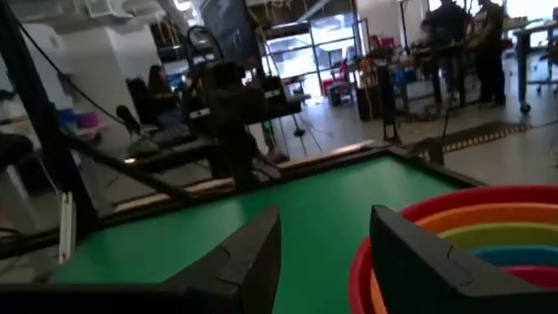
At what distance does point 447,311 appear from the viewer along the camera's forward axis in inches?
2.34

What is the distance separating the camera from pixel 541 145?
2383mm

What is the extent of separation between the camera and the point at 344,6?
4.379 meters

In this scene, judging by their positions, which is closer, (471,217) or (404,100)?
(471,217)

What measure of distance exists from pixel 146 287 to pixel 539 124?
11.883 ft

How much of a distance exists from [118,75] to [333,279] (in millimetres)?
4589

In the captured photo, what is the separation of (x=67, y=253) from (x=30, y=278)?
86 mm

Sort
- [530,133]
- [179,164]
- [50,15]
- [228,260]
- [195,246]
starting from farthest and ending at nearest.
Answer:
1. [50,15]
2. [530,133]
3. [179,164]
4. [195,246]
5. [228,260]

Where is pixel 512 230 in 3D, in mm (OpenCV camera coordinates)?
(206, 65, 270)

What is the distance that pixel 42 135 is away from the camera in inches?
25.82

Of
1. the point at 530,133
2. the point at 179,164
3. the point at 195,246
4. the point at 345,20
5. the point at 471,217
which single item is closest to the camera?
the point at 471,217

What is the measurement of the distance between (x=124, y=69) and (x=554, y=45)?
482.2 centimetres

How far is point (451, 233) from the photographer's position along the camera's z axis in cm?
28.6

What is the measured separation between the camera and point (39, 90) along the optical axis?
63.9 centimetres

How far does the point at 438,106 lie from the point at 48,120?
3.796 metres

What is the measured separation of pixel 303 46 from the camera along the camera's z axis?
4.366 m

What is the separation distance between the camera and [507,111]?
3.273m

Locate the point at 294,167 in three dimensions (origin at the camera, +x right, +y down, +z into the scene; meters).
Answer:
(0.041, 0.026, 0.816)

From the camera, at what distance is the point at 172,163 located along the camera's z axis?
1.098 meters

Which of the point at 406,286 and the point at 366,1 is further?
the point at 366,1

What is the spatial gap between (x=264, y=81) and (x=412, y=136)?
112.06 inches

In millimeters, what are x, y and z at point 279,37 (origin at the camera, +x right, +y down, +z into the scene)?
(4, -1624, 4368)
